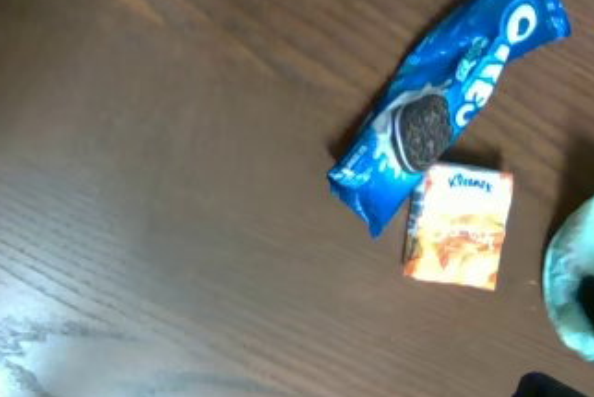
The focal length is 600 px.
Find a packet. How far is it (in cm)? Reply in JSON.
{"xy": [462, 200], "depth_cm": 35.8}
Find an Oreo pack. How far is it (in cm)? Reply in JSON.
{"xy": [511, 19], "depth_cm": 33.8}
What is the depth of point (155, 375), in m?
0.376
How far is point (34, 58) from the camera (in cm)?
35.0
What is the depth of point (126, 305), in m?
0.370
